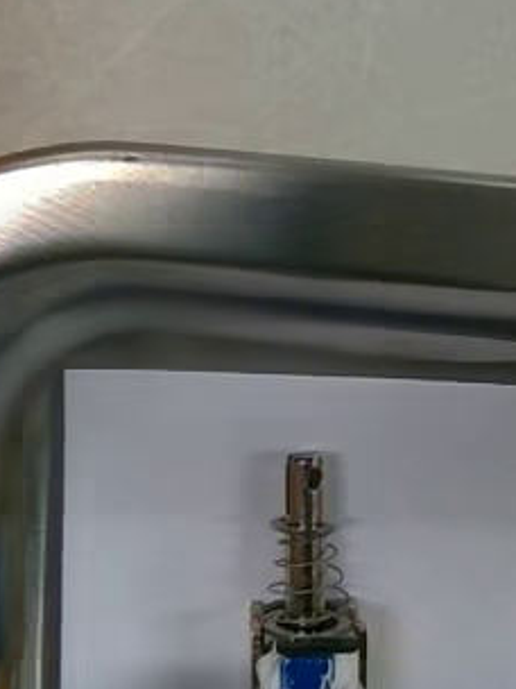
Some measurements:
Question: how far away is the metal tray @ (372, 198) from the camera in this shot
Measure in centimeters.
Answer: The metal tray @ (372, 198) sits about 9.3 centimeters away.

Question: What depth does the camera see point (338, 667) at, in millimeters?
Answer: It's about 116 millimeters away.

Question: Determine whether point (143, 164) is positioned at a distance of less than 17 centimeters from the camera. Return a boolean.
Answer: True

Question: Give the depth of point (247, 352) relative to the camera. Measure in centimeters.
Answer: That's 12.3 centimeters.

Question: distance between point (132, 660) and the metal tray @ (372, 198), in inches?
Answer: Straight line: 3.0 inches.

